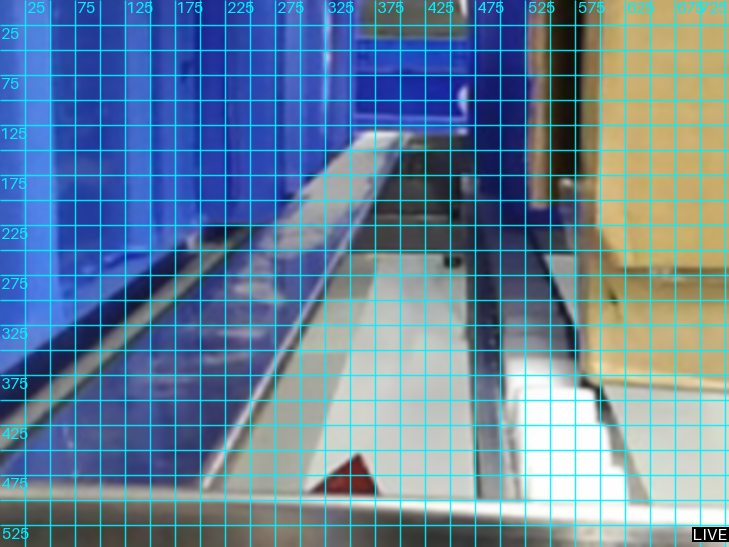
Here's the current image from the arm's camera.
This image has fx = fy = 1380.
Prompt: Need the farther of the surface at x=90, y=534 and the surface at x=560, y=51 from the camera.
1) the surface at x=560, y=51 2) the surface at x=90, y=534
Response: 1) the surface at x=560, y=51

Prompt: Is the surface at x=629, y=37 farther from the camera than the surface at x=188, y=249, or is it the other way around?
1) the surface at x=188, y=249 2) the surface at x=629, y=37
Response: 1) the surface at x=188, y=249

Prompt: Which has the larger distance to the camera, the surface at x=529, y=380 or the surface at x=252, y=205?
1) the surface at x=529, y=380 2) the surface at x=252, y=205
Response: 2) the surface at x=252, y=205

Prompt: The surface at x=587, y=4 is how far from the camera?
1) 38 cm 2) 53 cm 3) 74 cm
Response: 1) 38 cm

